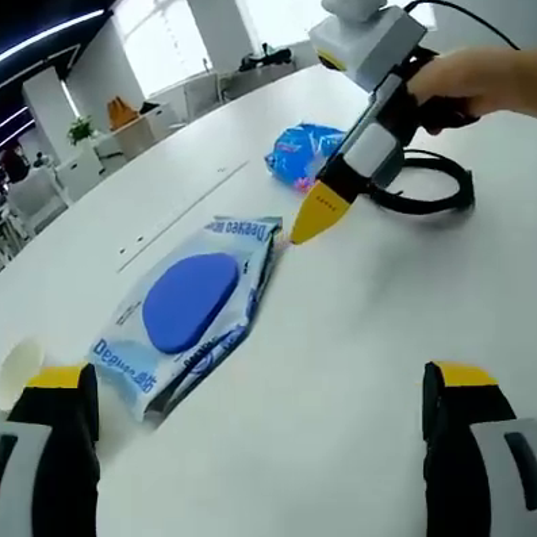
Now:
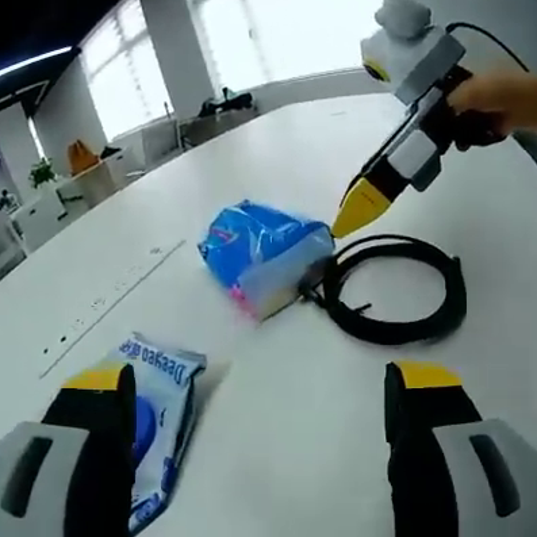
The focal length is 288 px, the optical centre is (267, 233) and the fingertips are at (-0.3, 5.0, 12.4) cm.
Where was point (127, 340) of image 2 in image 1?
[211, 222]
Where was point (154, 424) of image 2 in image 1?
[238, 274]
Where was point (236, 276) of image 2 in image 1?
[301, 171]
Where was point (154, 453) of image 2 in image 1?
[238, 296]
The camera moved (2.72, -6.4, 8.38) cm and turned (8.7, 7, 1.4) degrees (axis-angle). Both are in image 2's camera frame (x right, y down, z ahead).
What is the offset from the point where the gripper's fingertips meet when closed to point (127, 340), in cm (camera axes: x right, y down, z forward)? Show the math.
Same point in image 1: (211, 222)
Lens distortion: too large to triangulate
Estimated depth ≈ 24.4 cm
Right of the camera ≈ -13.7 cm
Down from the camera ≈ 10.5 cm
From the fingertips = (right, down, depth) − fingertips = (-13.7, 10.5, 24.4) − (-0.3, 5.0, 12.4) = (-13.4, 5.5, 12.0) cm
Would the fingertips close on that exact spot? no
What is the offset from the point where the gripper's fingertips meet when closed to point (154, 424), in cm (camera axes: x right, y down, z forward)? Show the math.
Same point in image 1: (238, 274)
Lens distortion: too large to triangulate
Estimated depth ≈ 16.5 cm
Right of the camera ≈ -8.3 cm
Down from the camera ≈ 14.0 cm
From the fingertips = (right, down, depth) − fingertips = (-8.3, 14.0, 16.5) − (-0.3, 5.0, 12.4) = (-8.0, 9.0, 4.1) cm
Would the fingertips close on that exact spot? no
